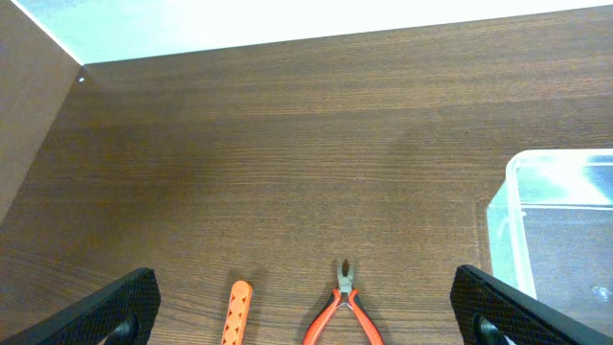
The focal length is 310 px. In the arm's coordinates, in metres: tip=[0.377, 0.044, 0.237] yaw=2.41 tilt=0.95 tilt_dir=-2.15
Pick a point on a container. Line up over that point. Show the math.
Container: at (550, 209)
Going straight down, the gripper lands at: (357, 318)
Offset right in the image ≈ 0.202 m
Offset up in the image ≈ 0.100 m
Image right, in the arm's axes = (cos(yaw), sin(yaw)) = (cos(2.41), sin(2.41)) = (-0.744, 0.668)
Image up, in the arm's axes = (-sin(yaw), cos(yaw)) = (-0.668, -0.744)
Move = offset right * image right + offset up * image up = 0.202 * (-0.744, 0.668) + 0.100 * (-0.668, -0.744) = (-0.217, 0.061) m
Goal = tip + move = (0.377, 0.044) + (-0.217, 0.061) = (0.160, 0.105) m
Length of the move = sqrt((-0.217)^2 + 0.061^2) = 0.225 m
Already lined up (within 0.02 m)? 0.225 >= 0.02, so no
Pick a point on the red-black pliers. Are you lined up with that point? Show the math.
Red-black pliers: at (343, 291)
Going straight down, the gripper lands at: (357, 318)
Offset right in the image ≈ -0.014 m
Offset up in the image ≈ 0.024 m
Image right, in the arm's axes = (cos(yaw), sin(yaw)) = (cos(2.41), sin(2.41)) = (-0.744, 0.668)
Image up, in the arm's axes = (-sin(yaw), cos(yaw)) = (-0.668, -0.744)
Move = offset right * image right + offset up * image up = -0.014 * (-0.744, 0.668) + 0.024 * (-0.668, -0.744) = (-0.006, -0.027) m
Goal = tip + move = (0.377, 0.044) + (-0.006, -0.027) = (0.371, 0.017) m
Length of the move = sqrt((-0.006)^2 + (-0.027)^2) = 0.028 m
Lined up (within 0.02 m)? 0.028 >= 0.02, so no
